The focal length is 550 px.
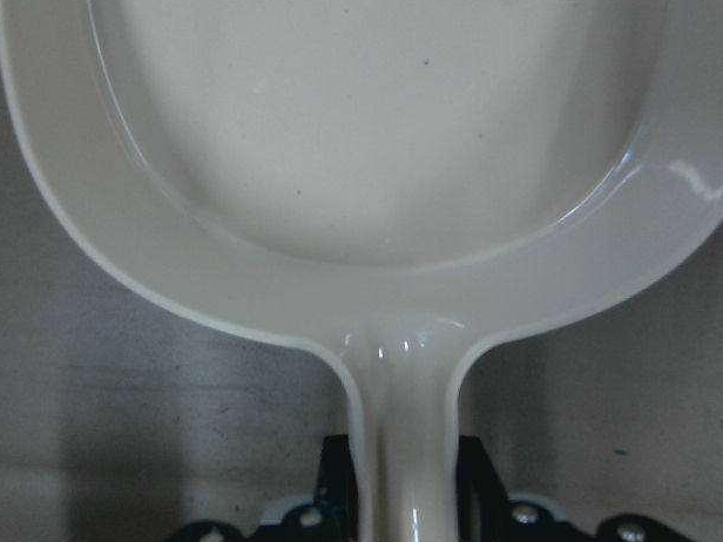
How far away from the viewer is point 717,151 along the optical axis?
164mm

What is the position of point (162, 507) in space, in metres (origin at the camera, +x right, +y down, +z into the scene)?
(-0.095, 0.113, 0.259)

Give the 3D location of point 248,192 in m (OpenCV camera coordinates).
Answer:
(-0.045, -0.031, 0.220)

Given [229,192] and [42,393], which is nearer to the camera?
[229,192]

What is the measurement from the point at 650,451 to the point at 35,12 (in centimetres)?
30.3

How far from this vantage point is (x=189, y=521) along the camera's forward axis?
0.853ft

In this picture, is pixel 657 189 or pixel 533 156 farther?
pixel 533 156

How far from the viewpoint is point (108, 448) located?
25.7 centimetres

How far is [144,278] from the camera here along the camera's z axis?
0.513ft

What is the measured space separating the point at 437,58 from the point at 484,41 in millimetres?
18

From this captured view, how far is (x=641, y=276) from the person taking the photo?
160 millimetres

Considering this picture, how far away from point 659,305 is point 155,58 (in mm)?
240

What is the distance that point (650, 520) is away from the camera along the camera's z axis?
10.6cm

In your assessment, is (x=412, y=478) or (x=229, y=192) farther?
(x=229, y=192)

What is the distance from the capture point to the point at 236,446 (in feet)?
0.842

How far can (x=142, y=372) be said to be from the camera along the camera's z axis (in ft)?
0.834

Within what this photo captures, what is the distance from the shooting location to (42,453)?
25.8 cm

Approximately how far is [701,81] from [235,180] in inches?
6.60

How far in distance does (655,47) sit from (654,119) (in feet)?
0.084

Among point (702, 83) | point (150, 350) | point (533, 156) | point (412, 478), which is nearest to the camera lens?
point (412, 478)

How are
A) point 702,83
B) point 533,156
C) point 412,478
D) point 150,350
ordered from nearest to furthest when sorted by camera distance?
point 412,478
point 702,83
point 533,156
point 150,350

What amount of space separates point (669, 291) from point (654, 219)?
0.095 meters

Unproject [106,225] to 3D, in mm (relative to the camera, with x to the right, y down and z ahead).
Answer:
(-77, -14, 164)
